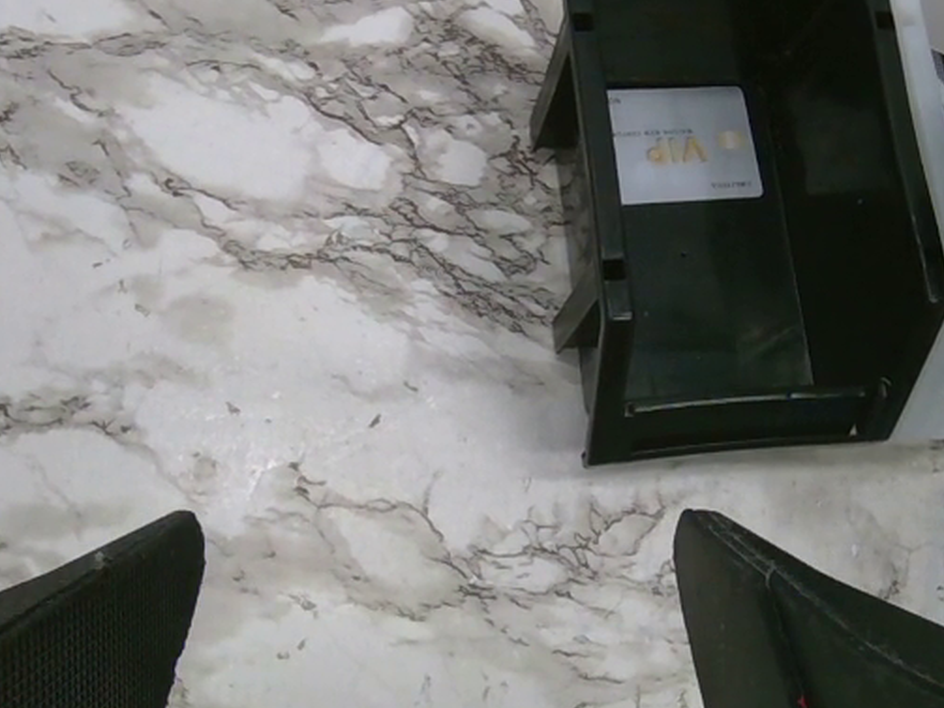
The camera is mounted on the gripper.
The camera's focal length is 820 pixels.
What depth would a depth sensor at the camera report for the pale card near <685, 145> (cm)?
About 35.4 centimeters.

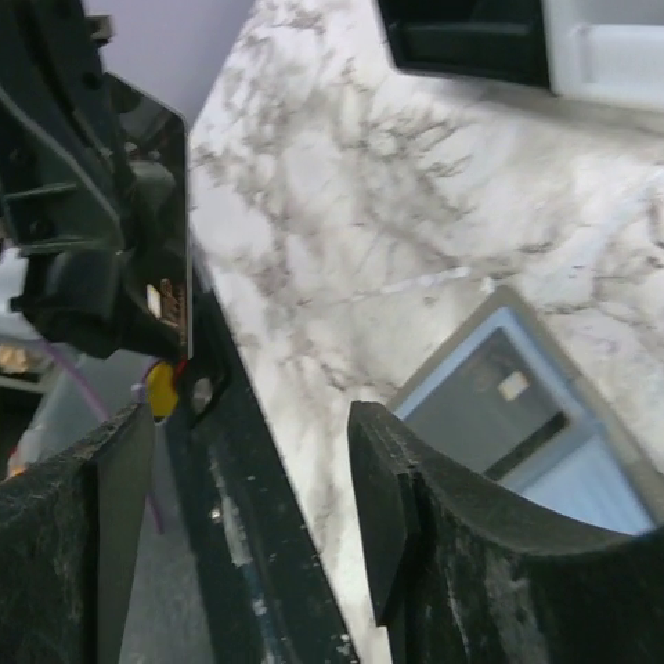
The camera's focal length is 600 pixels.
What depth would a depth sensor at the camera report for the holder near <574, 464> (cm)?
About 22.1 centimeters.

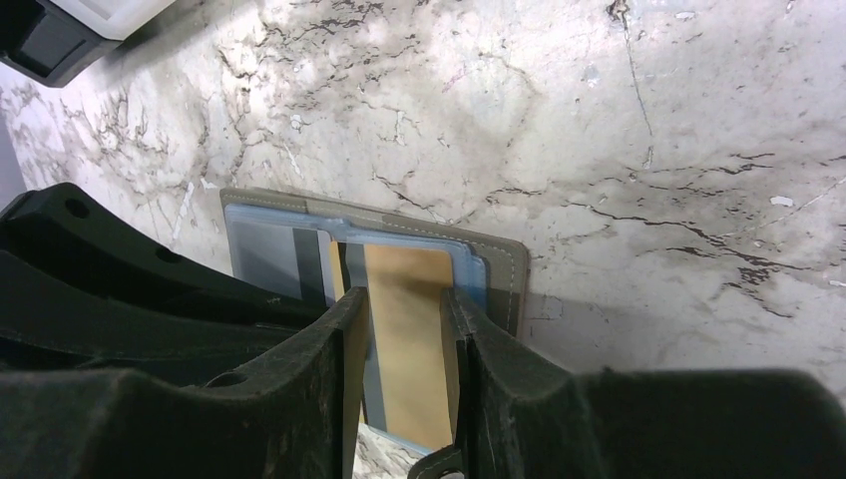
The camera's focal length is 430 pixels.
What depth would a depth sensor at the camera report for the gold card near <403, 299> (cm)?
About 16.7 centimeters.

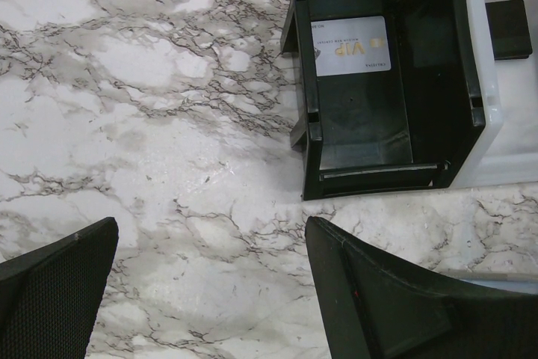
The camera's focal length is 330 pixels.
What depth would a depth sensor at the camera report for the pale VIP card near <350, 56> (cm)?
About 30.1 centimeters.

